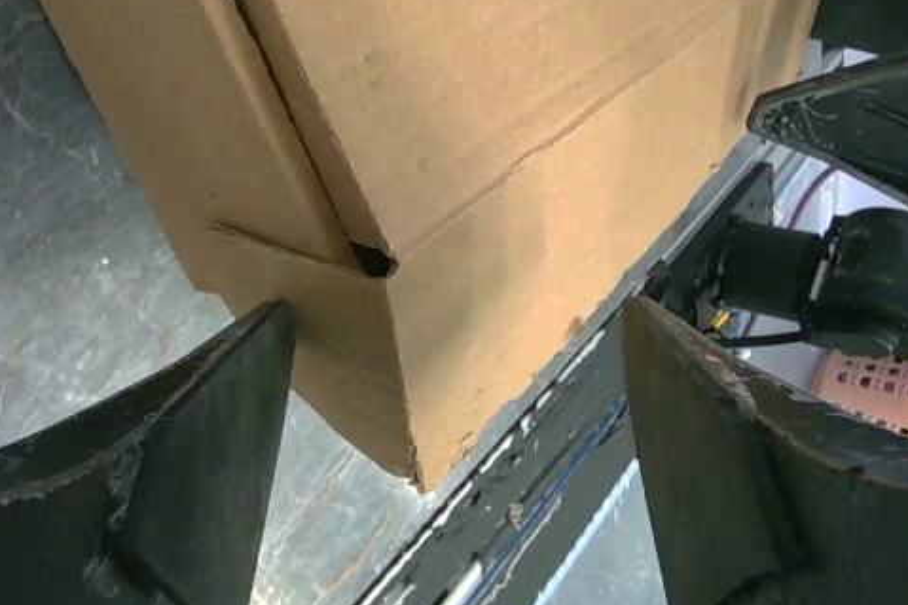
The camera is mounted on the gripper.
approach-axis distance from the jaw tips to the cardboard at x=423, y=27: 2.6 cm
